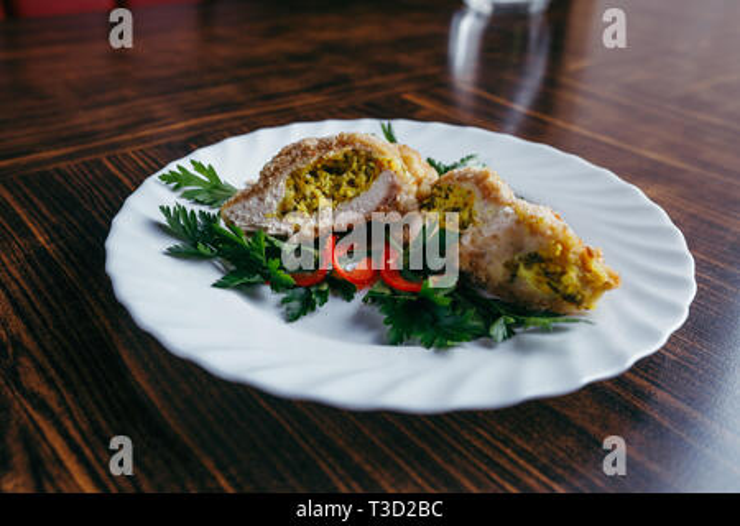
1. Say how far the white ceramic plate at (357, 327) is from the breaded chicken piece at (331, 184).
9.7 centimeters or so.
2. How far is the yellow herb filling at (331, 181) located from the sliced red bell pepper at (357, 270)?
About 6.4 centimeters, straight-line.
3. How far from the camera would you say the yellow herb filling at (331, 181) is?
48.0 centimeters, roughly.
4. what is distance of pixel (89, 339) to the camera
It's roughly 39.2 centimeters from the lens.
5. What depth would a depth sensor at the camera report for the breaded chicken piece at (331, 184)?
The camera is 48.0 centimeters from the breaded chicken piece at (331, 184).
6. What's the z-distance of the sliced red bell pepper at (357, 270) from the camera?
43.4 centimeters, roughly.
7. Find the depth of the white ceramic plate.
About 40.8 centimeters from the camera.
